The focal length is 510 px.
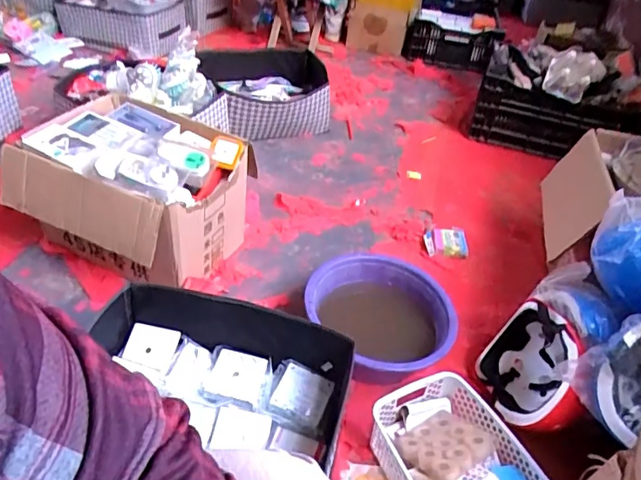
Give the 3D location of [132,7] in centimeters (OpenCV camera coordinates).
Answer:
(-86.5, -106.9, 232.1)

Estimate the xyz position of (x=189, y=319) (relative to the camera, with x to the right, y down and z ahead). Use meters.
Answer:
(-0.228, 0.138, 0.887)

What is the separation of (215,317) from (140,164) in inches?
12.94

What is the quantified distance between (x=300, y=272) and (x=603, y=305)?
628 mm

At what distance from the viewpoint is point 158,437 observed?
0.279 metres

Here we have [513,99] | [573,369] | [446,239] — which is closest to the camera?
[573,369]

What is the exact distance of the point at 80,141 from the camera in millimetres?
1037

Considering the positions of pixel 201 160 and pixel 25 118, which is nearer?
pixel 201 160

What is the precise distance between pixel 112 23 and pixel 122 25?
0.187 feet

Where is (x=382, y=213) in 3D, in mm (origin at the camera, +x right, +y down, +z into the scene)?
(171, -72, 1413)

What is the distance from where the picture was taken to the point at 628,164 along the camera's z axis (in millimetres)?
1115

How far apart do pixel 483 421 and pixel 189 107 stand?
46.25 inches

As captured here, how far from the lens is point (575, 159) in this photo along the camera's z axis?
1.190 meters

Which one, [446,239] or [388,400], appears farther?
[446,239]

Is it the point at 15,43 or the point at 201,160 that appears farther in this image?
the point at 15,43

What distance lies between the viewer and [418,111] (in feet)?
7.140

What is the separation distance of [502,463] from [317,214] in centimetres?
77.8

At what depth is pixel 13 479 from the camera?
204 millimetres

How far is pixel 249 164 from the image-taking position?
1209 millimetres

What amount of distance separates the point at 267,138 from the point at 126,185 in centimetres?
82.6

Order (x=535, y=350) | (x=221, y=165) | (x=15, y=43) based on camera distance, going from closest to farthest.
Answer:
1. (x=535, y=350)
2. (x=221, y=165)
3. (x=15, y=43)

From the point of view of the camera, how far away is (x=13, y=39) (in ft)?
7.425

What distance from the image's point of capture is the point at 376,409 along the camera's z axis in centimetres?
82.9
